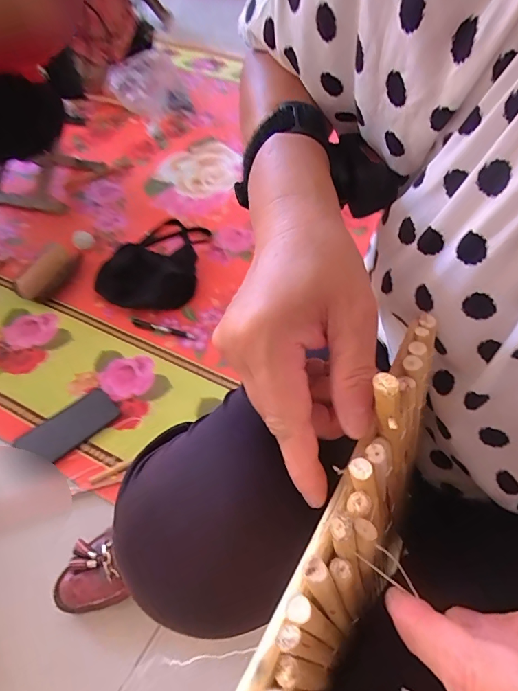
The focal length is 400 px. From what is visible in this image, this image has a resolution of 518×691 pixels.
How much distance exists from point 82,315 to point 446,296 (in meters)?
0.795

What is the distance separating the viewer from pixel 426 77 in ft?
0.610

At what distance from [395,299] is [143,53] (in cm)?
136.1

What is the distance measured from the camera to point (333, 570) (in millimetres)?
165

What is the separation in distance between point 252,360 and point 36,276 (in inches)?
33.50

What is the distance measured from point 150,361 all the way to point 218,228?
43.0 cm

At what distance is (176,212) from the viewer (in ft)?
3.491

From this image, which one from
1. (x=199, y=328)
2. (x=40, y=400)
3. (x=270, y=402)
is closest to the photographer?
(x=270, y=402)

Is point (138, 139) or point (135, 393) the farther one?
point (138, 139)

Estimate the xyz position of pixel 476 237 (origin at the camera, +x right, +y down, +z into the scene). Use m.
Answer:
(0.103, -0.051, 0.190)

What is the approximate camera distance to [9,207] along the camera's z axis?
3.334ft

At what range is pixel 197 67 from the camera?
1417 mm

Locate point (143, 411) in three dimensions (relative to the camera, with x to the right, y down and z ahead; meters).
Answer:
(-0.208, 0.118, 0.721)

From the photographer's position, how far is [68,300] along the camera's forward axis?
2.872 ft

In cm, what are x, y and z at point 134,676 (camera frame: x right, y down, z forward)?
(-15.7, 41.8, 50.8)

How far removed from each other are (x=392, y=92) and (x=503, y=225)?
91 mm

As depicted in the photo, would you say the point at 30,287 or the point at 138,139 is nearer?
the point at 30,287

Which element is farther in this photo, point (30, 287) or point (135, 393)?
point (30, 287)

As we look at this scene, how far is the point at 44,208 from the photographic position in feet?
3.398

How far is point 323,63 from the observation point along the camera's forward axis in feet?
0.783

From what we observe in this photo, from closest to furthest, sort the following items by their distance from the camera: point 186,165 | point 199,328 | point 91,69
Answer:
point 199,328
point 91,69
point 186,165

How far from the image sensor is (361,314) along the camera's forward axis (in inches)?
7.07
